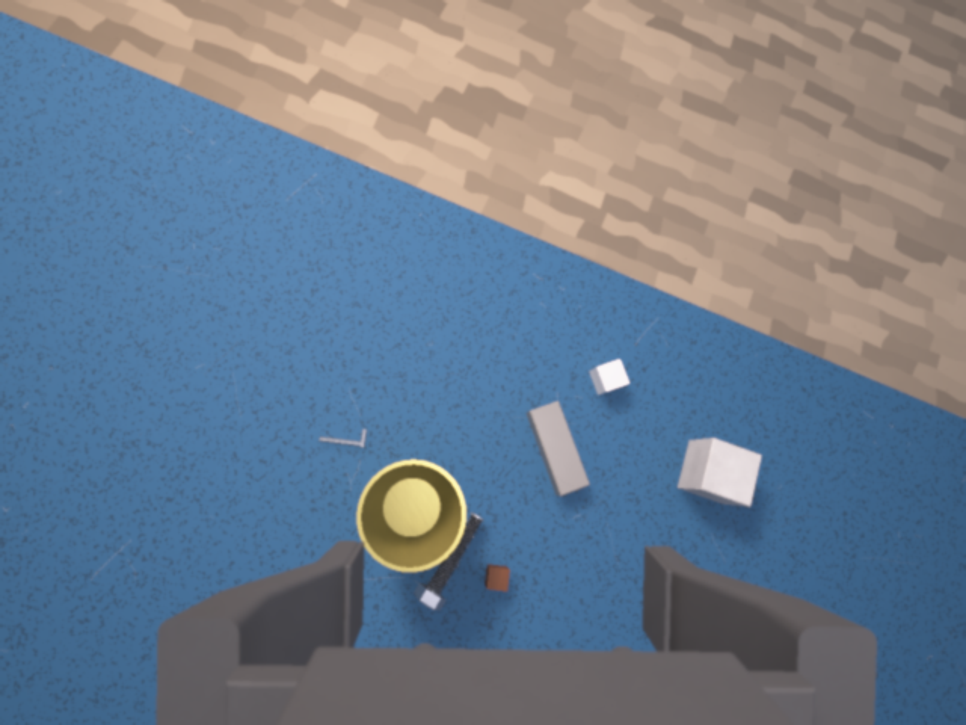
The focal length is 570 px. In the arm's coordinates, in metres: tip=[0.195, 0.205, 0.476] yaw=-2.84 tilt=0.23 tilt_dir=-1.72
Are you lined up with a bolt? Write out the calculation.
Bolt: pixel (447, 568)
Where the gripper would land: (437, 503)
Error right in the image ≈ 0.011 m
Error up in the image ≈ -0.057 m
Image right, in the arm's axes = (cos(yaw), sin(yaw)) = (cos(-2.84), sin(-2.84)) = (-0.955, -0.297)
Image up, in the arm's axes = (-sin(yaw), cos(yaw)) = (0.297, -0.955)
Move = error right * image right + error up * image up = 0.011 * (-0.955, -0.297) + (-0.057) * (0.297, -0.955) = (-0.027, 0.051) m
Goal = tip + move = (0.195, 0.205) + (-0.027, 0.051) = (0.168, 0.256) m
Length of the move = sqrt((-0.027)^2 + 0.051^2) = 0.058 m
Lined up (within 0.02 m)? 0.058 >= 0.02, so no
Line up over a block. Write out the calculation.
Block: pixel (497, 577)
Where the gripper would land: (437, 503)
Error right in the image ≈ 0.056 m
Error up in the image ≈ -0.063 m
Image right, in the arm's axes = (cos(yaw), sin(yaw)) = (cos(-2.84), sin(-2.84)) = (-0.955, -0.297)
Image up, in the arm's axes = (-sin(yaw), cos(yaw)) = (0.297, -0.955)
Move = error right * image right + error up * image up = 0.056 * (-0.955, -0.297) + (-0.063) * (0.297, -0.955) = (-0.072, 0.044) m
Goal = tip + move = (0.195, 0.205) + (-0.072, 0.044) = (0.123, 0.249) m
Length of the move = sqrt((-0.072)^2 + 0.044^2) = 0.084 m
Already lined up (within 0.02 m)? 0.084 >= 0.02, so no
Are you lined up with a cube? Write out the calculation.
Cube: pixel (609, 376)
Where the gripper would land: (437, 503)
Error right in the image ≈ 0.162 m
Error up in the image ≈ 0.124 m
Image right, in the arm's axes = (cos(yaw), sin(yaw)) = (cos(-2.84), sin(-2.84)) = (-0.955, -0.297)
Image up, in the arm's axes = (-sin(yaw), cos(yaw)) = (0.297, -0.955)
Move = error right * image right + error up * image up = 0.162 * (-0.955, -0.297) + 0.124 * (0.297, -0.955) = (-0.118, -0.167) m
Goal = tip + move = (0.195, 0.205) + (-0.118, -0.167) = (0.077, 0.038) m
Length of the move = sqrt((-0.118)^2 + (-0.167)^2) = 0.204 m
Lined up (within 0.02 m)? 0.204 >= 0.02, so no
